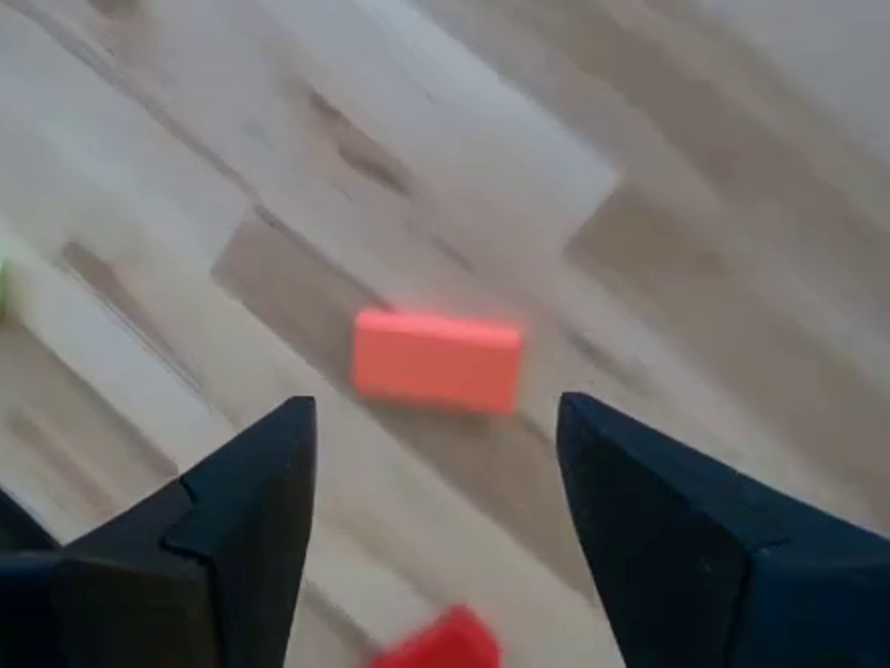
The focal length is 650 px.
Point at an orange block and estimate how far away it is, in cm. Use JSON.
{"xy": [431, 359], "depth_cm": 23.5}
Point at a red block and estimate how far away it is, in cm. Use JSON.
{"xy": [453, 637], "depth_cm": 27.9}
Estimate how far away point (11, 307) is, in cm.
30.9
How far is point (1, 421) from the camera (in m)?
0.33
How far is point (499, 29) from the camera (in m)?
0.21
